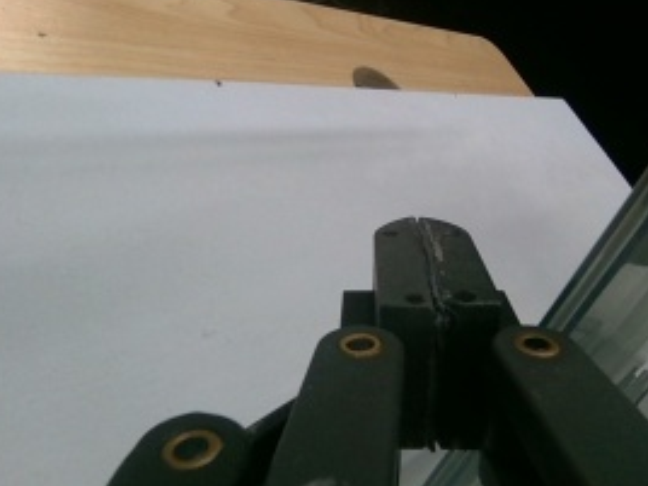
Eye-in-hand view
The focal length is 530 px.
Is the camera closer to the spot at (158, 73) than to the spot at (484, 218)? Reply YES or NO.
=> YES
For the log: distance between the spot at (301, 107) and the spot at (15, 131) in cm?
=> around 13.3cm
Distance of the spot at (545, 359) from the lens in cm?
=> around 6.7cm
If you measured from the camera, would the spot at (301, 107) or the spot at (569, 250) be closer?
=> the spot at (301, 107)
How far back from the lens is the spot at (15, 131) in cm?
=> around 18.1cm
